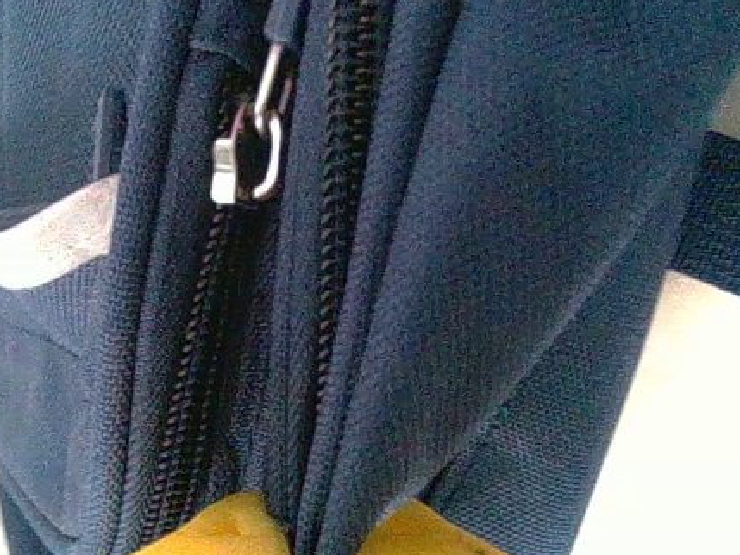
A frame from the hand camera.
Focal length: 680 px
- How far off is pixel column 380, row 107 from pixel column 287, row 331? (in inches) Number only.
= 1.2
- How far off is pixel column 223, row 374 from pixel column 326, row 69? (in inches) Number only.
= 1.8
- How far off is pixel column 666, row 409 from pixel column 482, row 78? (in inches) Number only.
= 3.8
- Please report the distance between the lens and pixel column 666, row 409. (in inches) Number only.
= 5.7
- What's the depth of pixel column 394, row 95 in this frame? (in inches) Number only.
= 3.0
